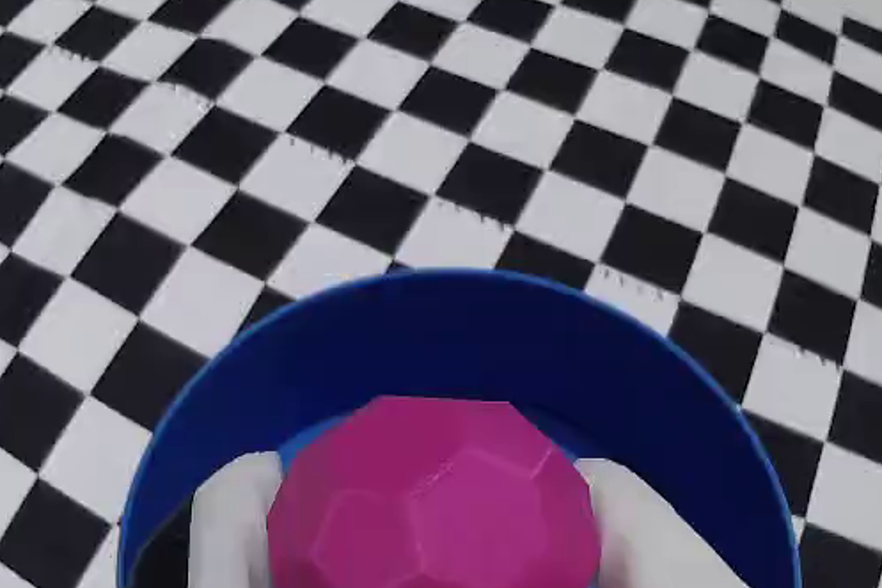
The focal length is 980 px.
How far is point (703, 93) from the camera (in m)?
0.24
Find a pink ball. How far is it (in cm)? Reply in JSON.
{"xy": [435, 539], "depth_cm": 9.1}
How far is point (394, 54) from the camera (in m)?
0.24
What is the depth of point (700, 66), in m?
0.25
